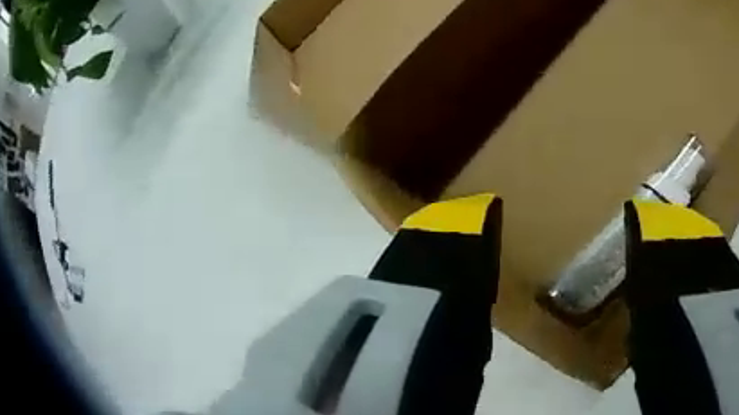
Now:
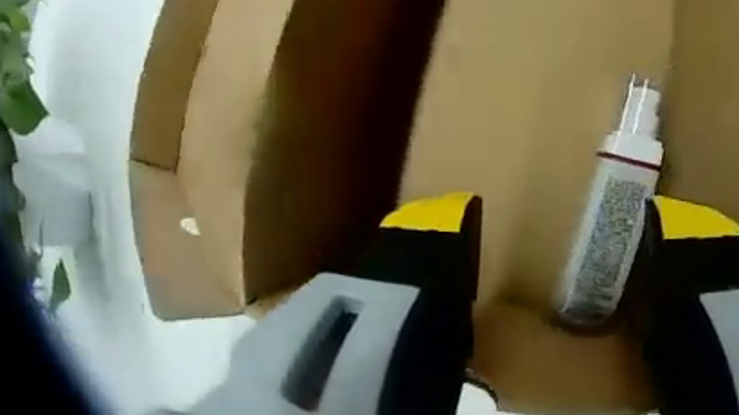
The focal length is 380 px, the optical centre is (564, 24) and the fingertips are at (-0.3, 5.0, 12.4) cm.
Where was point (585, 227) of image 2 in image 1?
[601, 236]
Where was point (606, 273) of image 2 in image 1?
[602, 274]
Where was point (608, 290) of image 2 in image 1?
[599, 286]
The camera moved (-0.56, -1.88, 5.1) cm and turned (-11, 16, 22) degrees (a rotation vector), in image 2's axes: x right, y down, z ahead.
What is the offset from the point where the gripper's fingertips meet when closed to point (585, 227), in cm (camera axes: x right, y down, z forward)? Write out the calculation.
Match in image 1: (601, 236)
Lens distortion: large, but it mostly cancels out here
With the camera's turn undone = (601, 236) rotated by (11, -16, -22) degrees = (555, 141)
Shift in y = 141 − 227 = -86 px
Pixels from centre = 141 − 24 = 117 px
Depth = (focal length × move down − pixels from centre × move ahead) ÷ shift = (380 × (-1.88) − 117 × 5.1) ÷ (-86) = (-714.4 − 596.7) ÷ (-86) = -1311.1 ÷ (-86) = 15.2 cm
Right of the camera ≈ 0.9 cm
Down from the camera ≈ 9.1 cm
Offset = (right, down, depth) − fingertips = (0.9, 9.1, 15.2) − (-0.3, 5.0, 12.4) = (1.2, 4.1, 2.8) cm
Is that point where the fingertips would close? no
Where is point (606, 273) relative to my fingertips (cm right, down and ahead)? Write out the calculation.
Match in image 1: (602, 274)
Lens distortion: large, but it mostly cancels out here
With the camera's turn undone = (602, 274) rotated by (11, -16, -22) degrees = (567, 169)
Shift in y = 169 − 273 = -104 px
Pixels from centre = 169 − 24 = 145 px
Depth = (focal length × move down − pixels from centre × move ahead) ÷ shift = (380 × (-1.88) − 145 × 5.1) ÷ (-104) = (-714.4 − 739.5) ÷ (-104) = -1453.9 ÷ (-104) = 14.0 cm
Right of the camera ≈ 1.8 cm
Down from the camera ≈ 11.0 cm
Offset = (right, down, depth) − fingertips = (1.8, 11.0, 14.0) − (-0.3, 5.0, 12.4) = (2.1, 6.0, 1.6) cm
Is that point where the fingertips would close? no
